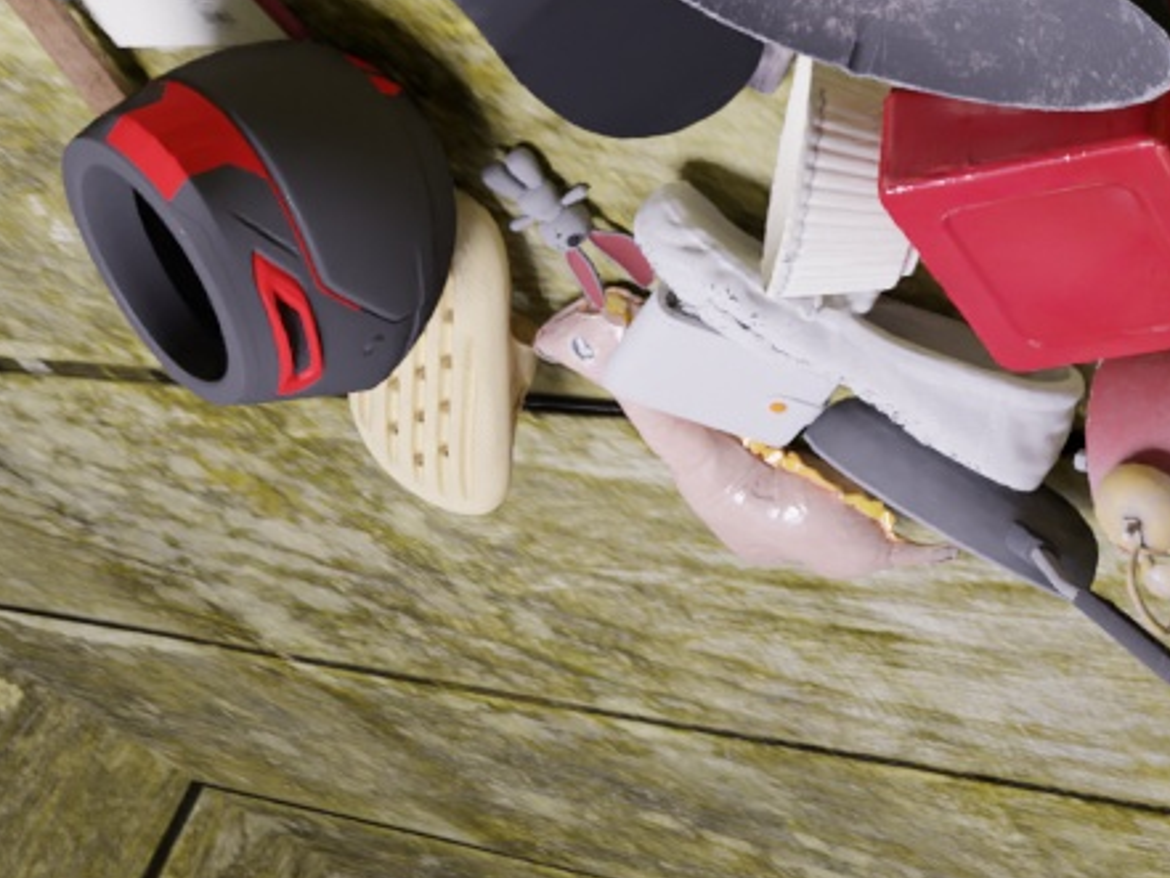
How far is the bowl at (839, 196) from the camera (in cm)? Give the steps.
Edges: (838, 69), (821, 301)
Real size across the view ≈ 10.2 cm
Apparent size = sqrt((838 - 821)^2 + (301 - 69)^2) = 233 px
Focal length ≈ 2430 px
Depth = focal length * real size / apparent size = 2430 * 10.2 / 233 = 106.4 cm
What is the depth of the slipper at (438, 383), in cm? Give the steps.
Edges: (502, 230), (378, 466)
Real size across the view ≈ 15.8 cm
Apparent size = sqrt((502 - 378)^2 + (466 - 230)^2) = 267 px
Depth = focal length * real size / apparent size = 2430 * 15.8 / 267 = 143.8 cm
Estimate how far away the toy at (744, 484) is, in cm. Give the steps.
Edges: (540, 326), (908, 571)
Real size across the view ≈ 26.2 cm
Apparent size = sqrt((908 - 540)^2 + (571 - 326)^2) = 442 px
Depth = focal length * real size / apparent size = 2430 * 26.2 / 442 = 144.0 cm
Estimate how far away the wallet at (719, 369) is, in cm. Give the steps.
Edges: (620, 336), (805, 427)
Real size across the view ≈ 11.3 cm
Apparent size = sqrt((805 - 620)^2 + (427 - 336)^2) = 206 px
Depth = focal length * real size / apparent size = 2430 * 11.3 / 206 = 133.3 cm
